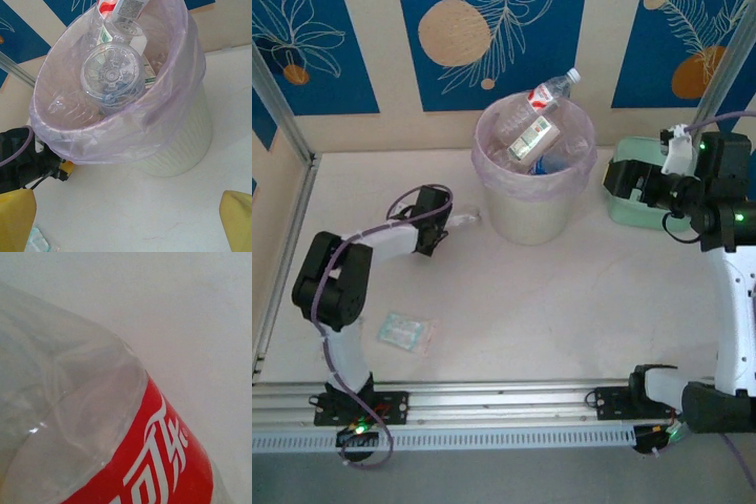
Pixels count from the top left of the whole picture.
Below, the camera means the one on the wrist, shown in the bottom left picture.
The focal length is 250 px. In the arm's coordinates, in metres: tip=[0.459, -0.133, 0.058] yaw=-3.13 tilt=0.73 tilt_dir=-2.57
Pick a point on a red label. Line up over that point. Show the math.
Red label: at (118, 460)
Where the gripper would land: (136, 488)
Error right in the picture ~ -0.022 m
Error up in the picture ~ 0.022 m
Picture right, in the arm's axes = (cos(yaw), sin(yaw)) = (cos(-3.13), sin(-3.13)) = (-1.000, -0.012)
Picture up, in the arm's axes = (-sin(yaw), cos(yaw)) = (0.012, -1.000)
Move = error right * picture right + error up * picture up = -0.022 * (-1.000, -0.012) + 0.022 * (0.012, -1.000) = (0.022, -0.022) m
Target = tip + move = (0.459, -0.133) + (0.022, -0.022) = (0.481, -0.155) m
Distance to move = sqrt(0.022**2 + (-0.022)**2) = 0.031 m
Lined up already (within 0.02 m)? 0.031 >= 0.02, so no
